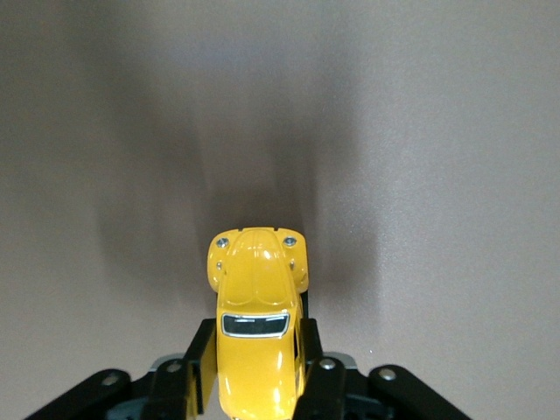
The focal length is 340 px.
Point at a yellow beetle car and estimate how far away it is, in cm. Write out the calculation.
Position in the image: (257, 264)
Opposite edges: (217, 323), (299, 323)
Apparent size = 299 - 217 = 82 px
Real size: about 3.4 cm
Depth = focal length * real size / apparent size = 340 * 3.4 / 82 = 14.1 cm
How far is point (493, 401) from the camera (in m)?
0.174
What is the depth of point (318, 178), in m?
0.161
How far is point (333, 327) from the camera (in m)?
0.173
